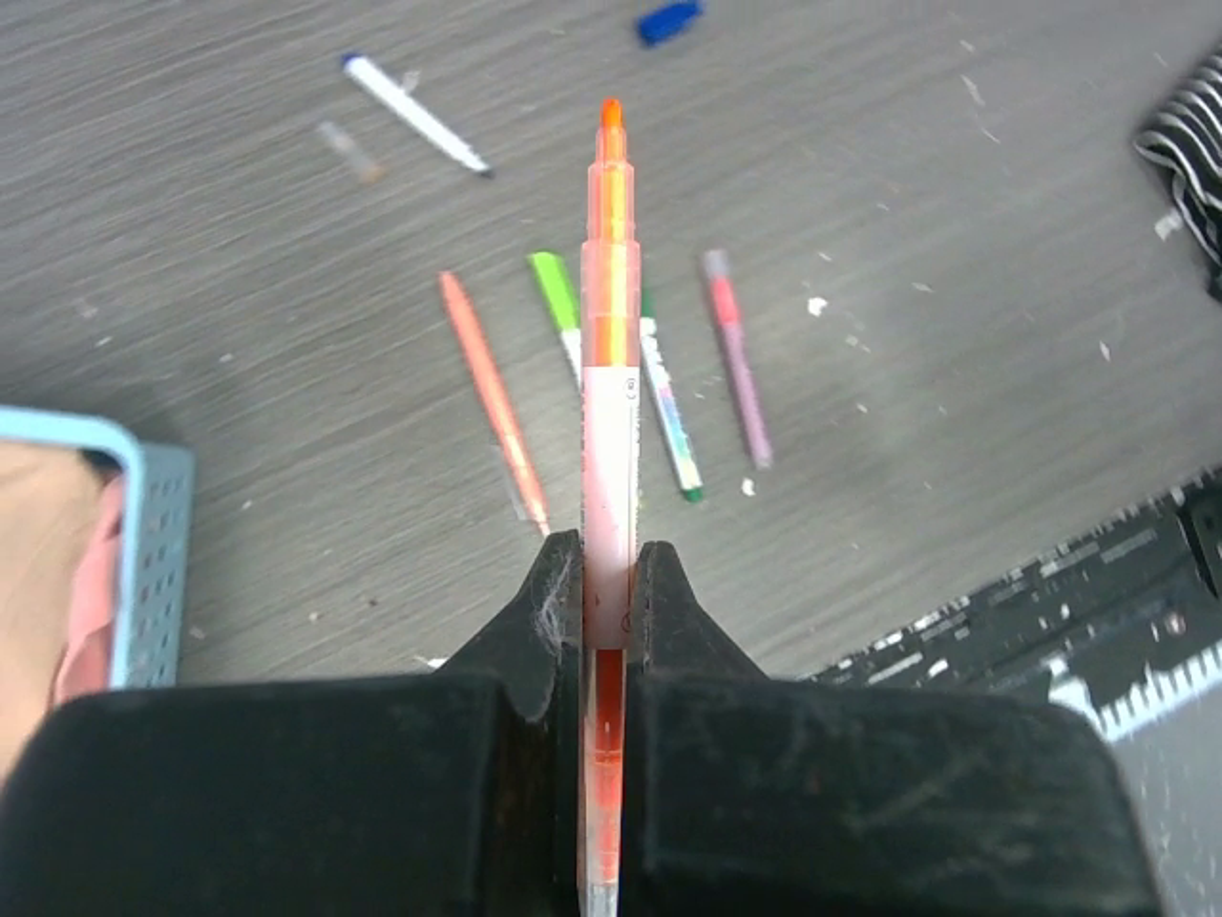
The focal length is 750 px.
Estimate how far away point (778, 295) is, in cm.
40.8
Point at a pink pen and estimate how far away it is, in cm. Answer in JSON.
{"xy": [715, 258], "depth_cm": 39.1}
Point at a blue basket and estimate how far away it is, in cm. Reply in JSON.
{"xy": [159, 472], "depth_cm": 31.9}
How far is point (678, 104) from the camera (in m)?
0.392
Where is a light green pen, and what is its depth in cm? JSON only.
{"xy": [548, 266], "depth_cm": 37.7}
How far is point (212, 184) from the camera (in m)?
0.359
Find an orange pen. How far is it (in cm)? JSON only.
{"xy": [464, 319], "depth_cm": 37.4}
